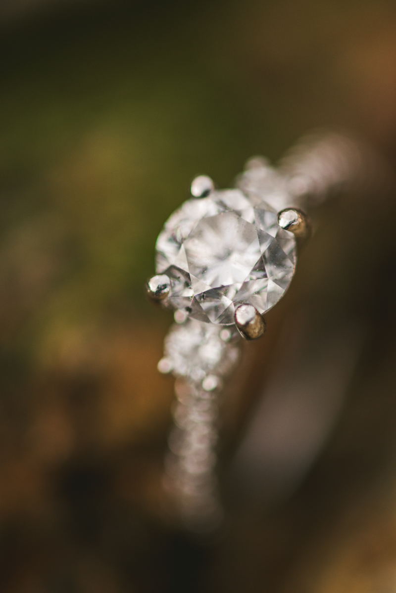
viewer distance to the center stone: 29 mm.
